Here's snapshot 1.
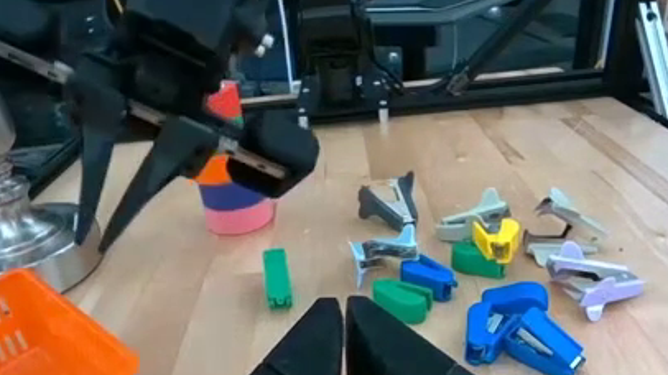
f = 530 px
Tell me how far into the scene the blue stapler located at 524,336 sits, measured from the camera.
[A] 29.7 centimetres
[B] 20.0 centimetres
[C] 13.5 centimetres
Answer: [A] 29.7 centimetres
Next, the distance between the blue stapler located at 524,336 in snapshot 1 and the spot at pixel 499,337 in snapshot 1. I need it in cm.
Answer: 1.4 centimetres
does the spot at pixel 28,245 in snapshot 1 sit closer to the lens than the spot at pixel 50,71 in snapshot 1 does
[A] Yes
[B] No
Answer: [B] No
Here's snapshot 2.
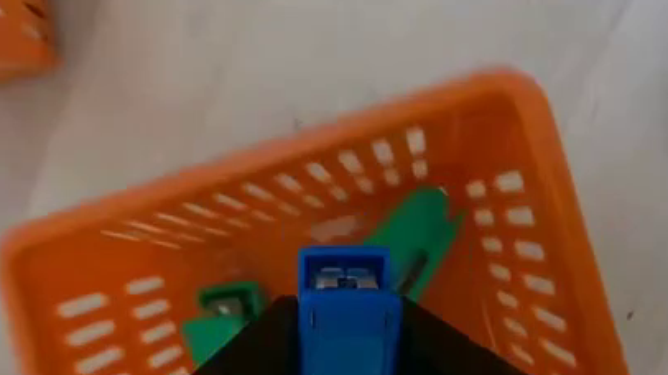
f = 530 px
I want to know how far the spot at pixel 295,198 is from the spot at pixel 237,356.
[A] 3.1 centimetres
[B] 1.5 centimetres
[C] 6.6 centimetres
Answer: [C] 6.6 centimetres
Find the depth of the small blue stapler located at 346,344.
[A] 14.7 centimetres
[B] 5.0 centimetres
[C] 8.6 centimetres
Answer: [C] 8.6 centimetres
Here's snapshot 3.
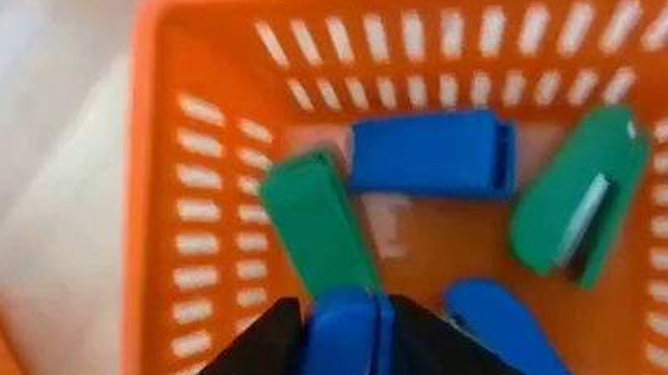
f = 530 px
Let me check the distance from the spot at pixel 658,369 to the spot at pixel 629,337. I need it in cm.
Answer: 0.9 centimetres
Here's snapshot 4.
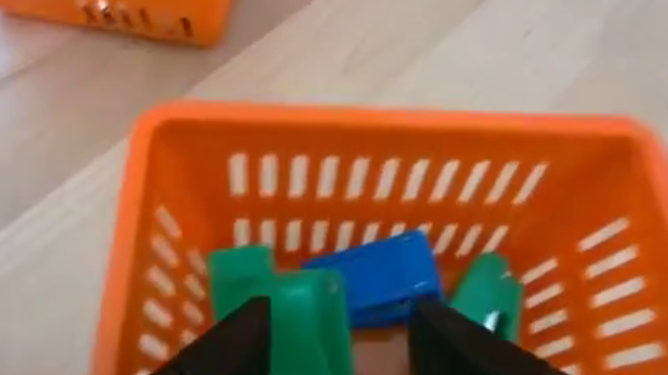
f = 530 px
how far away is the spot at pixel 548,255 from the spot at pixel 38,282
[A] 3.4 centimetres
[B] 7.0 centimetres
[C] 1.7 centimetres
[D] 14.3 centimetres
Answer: [D] 14.3 centimetres
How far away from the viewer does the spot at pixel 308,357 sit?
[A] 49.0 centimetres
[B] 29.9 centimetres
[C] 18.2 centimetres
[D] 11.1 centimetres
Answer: [D] 11.1 centimetres
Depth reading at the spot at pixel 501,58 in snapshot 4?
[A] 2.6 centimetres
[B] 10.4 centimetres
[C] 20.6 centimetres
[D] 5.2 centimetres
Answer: [C] 20.6 centimetres
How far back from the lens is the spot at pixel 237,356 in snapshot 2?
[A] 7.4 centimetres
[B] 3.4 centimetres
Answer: [A] 7.4 centimetres
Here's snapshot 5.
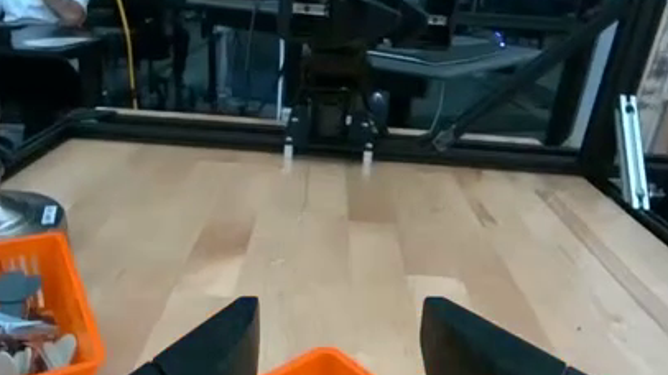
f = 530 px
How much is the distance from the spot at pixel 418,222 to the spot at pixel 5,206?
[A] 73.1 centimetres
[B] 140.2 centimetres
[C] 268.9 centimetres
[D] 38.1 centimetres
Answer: [D] 38.1 centimetres
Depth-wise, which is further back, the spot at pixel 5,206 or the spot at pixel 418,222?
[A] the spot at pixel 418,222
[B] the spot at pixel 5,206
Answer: [A] the spot at pixel 418,222
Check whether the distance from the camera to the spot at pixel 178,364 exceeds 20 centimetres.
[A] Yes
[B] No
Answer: [B] No
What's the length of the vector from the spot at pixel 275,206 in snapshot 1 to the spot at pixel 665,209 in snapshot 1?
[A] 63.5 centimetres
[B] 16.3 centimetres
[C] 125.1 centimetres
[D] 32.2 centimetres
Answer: [D] 32.2 centimetres
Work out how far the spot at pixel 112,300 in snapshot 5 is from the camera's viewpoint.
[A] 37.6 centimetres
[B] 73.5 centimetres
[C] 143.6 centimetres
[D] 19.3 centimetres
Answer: [A] 37.6 centimetres
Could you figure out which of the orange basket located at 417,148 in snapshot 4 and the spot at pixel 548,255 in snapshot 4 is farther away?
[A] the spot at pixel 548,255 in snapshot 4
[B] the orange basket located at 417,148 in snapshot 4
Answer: [A] the spot at pixel 548,255 in snapshot 4
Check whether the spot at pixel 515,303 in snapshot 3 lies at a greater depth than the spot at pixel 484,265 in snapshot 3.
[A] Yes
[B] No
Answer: [B] No
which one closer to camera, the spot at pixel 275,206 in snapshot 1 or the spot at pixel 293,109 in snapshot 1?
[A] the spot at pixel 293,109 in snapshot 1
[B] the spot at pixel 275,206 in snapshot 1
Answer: [B] the spot at pixel 275,206 in snapshot 1
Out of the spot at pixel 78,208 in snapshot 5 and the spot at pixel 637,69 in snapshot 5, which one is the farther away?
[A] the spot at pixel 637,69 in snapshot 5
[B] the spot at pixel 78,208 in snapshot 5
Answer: [A] the spot at pixel 637,69 in snapshot 5
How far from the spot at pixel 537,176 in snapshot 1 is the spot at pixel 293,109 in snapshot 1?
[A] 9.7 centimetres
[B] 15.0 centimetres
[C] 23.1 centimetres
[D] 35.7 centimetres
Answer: [D] 35.7 centimetres
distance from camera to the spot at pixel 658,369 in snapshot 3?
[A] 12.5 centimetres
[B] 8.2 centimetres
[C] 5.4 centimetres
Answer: [A] 12.5 centimetres
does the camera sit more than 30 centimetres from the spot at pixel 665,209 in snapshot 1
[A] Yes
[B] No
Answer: [A] Yes
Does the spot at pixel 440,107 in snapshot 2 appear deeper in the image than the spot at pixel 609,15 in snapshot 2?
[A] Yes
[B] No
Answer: [B] No
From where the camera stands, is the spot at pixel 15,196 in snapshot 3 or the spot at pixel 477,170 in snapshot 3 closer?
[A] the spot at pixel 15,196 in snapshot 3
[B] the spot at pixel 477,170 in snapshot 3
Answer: [B] the spot at pixel 477,170 in snapshot 3
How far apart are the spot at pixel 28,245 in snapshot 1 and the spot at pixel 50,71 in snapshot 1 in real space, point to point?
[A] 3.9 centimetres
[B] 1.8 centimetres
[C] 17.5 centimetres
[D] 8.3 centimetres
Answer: [C] 17.5 centimetres
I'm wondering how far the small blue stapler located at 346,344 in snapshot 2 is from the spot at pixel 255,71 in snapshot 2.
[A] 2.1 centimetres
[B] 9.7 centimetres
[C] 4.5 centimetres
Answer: [B] 9.7 centimetres
